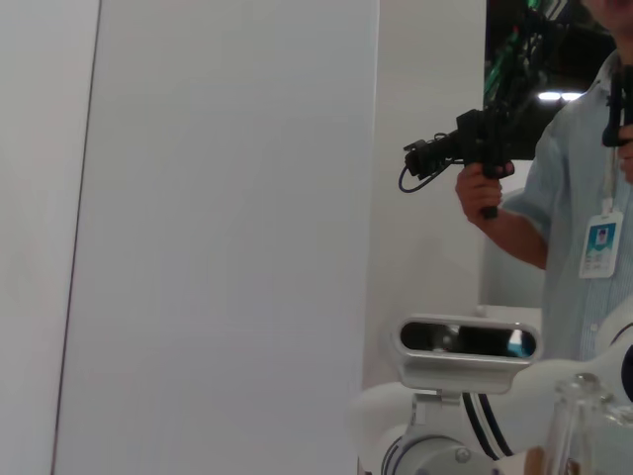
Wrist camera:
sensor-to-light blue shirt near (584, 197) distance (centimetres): 97
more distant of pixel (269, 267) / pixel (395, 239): pixel (395, 239)
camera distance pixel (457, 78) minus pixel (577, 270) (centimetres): 104
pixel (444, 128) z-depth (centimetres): 194
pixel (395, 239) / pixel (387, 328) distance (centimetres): 27
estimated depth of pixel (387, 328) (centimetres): 180
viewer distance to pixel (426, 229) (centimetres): 184
